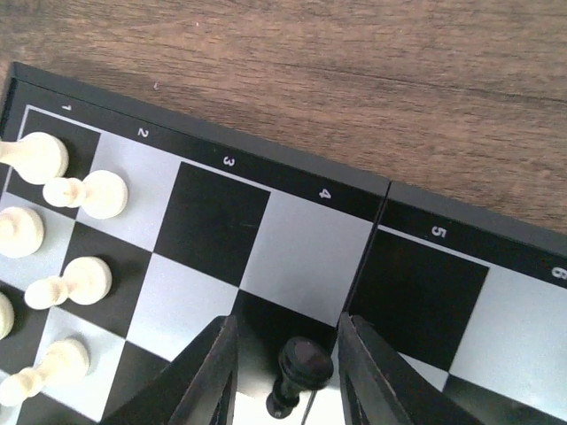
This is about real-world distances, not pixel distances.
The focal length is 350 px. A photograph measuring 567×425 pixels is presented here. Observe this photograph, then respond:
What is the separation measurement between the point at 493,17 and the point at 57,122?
0.490 feet

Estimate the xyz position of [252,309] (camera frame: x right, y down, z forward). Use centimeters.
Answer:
(-0.9, 3.0, 10.7)

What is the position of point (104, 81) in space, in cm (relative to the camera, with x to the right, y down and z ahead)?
(-7.0, -5.2, 13.6)

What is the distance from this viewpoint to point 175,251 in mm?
112

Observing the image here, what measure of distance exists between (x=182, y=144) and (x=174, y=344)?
65 mm

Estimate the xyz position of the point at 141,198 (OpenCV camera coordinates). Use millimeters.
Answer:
(-47, -5, 115)

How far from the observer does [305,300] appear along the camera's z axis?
0.104 m

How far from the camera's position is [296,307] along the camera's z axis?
0.104 meters

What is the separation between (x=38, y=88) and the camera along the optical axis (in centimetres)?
12.3

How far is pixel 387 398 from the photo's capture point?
0.187 feet

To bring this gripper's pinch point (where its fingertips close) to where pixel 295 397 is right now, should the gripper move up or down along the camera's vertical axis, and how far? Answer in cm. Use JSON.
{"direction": "down", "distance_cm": 2.0}

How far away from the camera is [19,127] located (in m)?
0.124

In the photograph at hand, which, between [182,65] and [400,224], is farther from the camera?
[182,65]

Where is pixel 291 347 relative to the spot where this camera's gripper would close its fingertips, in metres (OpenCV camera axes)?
(0.001, 0.004, 0.003)

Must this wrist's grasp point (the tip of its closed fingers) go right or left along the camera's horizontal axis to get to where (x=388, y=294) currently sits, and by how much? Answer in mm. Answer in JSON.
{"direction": "right", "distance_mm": 29}

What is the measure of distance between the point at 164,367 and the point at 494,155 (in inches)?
4.98

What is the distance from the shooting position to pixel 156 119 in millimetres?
113

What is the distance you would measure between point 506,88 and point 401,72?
0.105 ft

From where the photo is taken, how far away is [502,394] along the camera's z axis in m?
0.093

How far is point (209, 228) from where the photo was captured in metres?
0.110

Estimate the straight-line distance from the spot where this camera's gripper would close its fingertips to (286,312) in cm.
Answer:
1.1

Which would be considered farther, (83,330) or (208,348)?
(83,330)

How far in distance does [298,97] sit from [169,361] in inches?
3.90

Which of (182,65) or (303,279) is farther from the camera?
(182,65)

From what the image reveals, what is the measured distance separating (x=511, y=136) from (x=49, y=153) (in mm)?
149

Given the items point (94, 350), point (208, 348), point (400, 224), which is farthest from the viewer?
point (94, 350)

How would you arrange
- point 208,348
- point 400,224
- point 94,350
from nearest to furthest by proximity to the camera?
point 208,348 → point 400,224 → point 94,350
